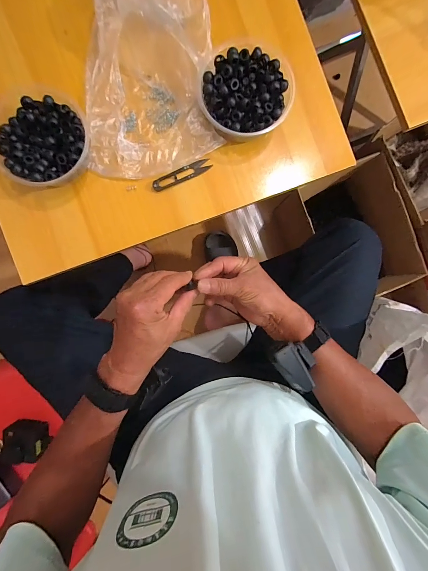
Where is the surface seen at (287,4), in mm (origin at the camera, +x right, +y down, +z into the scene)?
(121, -462, 452)

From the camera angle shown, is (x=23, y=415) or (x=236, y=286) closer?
(x=236, y=286)

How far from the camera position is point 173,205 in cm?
45.7

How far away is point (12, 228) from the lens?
444 mm

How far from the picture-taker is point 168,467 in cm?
27.1

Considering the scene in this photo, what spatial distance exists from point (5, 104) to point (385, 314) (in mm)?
751

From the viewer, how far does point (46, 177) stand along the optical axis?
16.03 inches

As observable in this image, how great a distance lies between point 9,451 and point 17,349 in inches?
11.51

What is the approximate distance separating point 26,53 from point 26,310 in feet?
1.42

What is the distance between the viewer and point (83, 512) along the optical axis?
0.32m

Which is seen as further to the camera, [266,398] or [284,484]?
[266,398]

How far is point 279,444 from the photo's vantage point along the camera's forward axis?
27.6cm

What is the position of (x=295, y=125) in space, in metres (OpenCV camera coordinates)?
(0.138, -0.272, 0.466)

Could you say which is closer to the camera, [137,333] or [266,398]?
[137,333]

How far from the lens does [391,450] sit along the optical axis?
318 mm

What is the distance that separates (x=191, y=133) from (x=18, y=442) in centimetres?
73.8

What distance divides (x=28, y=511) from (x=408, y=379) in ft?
2.95

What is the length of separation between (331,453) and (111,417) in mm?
239

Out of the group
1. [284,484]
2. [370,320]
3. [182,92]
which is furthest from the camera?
[370,320]

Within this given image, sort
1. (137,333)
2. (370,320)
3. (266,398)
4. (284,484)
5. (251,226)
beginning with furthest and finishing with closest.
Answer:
1. (251,226)
2. (370,320)
3. (266,398)
4. (137,333)
5. (284,484)

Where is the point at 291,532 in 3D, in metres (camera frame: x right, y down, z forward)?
(0.055, 0.174, 0.193)

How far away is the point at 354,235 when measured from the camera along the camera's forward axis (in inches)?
20.78

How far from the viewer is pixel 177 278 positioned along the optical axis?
337 mm
